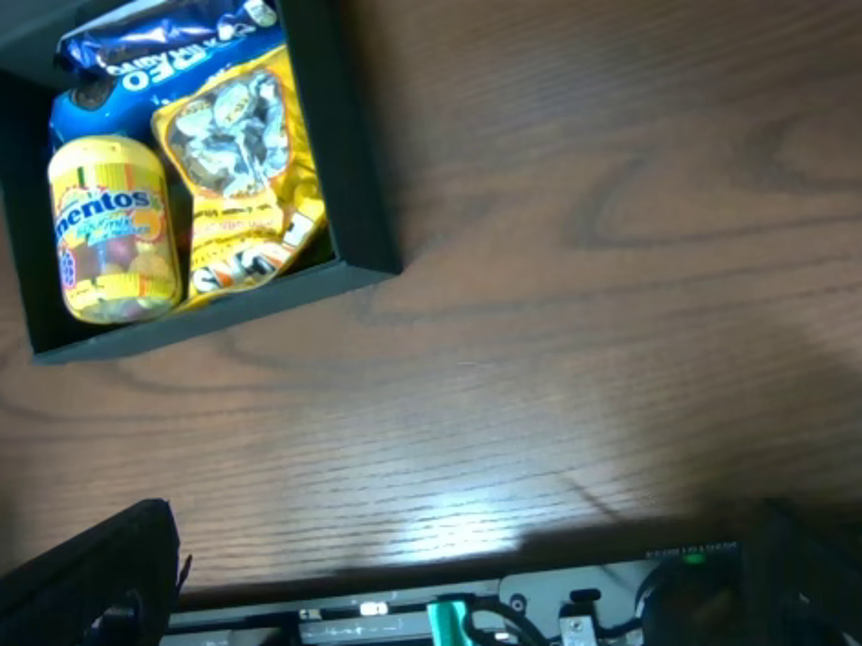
How far into the scene is the yellow snack packet, counting from the camera?
~31.8 centimeters.
How much should the hand move in the plane perpendicular to the gripper's axis to point right at the yellow snack packet?
12.0 centimeters left / 3.5 centimeters up.
